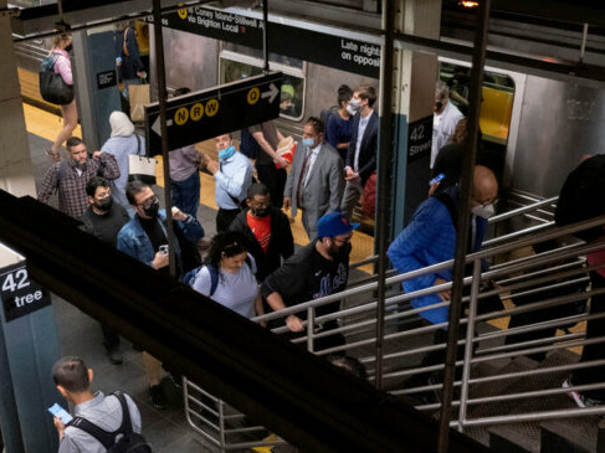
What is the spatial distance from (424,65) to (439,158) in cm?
85

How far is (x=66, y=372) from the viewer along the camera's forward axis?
5.76 meters

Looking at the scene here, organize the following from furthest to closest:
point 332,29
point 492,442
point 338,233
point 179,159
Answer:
point 179,159 → point 332,29 → point 338,233 → point 492,442

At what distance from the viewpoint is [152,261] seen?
7365 mm

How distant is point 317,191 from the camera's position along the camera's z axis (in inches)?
358

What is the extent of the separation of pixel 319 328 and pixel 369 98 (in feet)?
11.1

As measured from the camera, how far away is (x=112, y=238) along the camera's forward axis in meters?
7.94

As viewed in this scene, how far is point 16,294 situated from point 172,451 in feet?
6.73

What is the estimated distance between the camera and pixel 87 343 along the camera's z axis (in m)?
8.92

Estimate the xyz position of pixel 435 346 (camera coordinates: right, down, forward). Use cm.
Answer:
(77, 70, 520)

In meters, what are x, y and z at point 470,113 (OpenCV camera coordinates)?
(0.27, -0.18, 1.45)

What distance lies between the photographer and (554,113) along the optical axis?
8532 millimetres

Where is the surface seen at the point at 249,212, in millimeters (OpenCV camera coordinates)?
(-459, -117, 7709)

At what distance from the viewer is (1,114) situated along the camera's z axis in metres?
5.71

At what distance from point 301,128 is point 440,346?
643 cm

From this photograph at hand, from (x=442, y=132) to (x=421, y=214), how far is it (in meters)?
3.97

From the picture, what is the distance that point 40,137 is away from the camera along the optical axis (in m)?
14.5

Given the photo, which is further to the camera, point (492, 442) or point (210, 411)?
point (210, 411)

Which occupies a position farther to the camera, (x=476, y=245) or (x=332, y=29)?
(x=332, y=29)

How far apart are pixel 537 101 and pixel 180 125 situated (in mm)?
3747

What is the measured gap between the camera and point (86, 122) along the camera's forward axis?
12936 mm

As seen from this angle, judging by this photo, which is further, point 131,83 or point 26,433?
point 131,83

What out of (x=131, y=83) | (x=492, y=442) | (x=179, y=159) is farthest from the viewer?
(x=131, y=83)
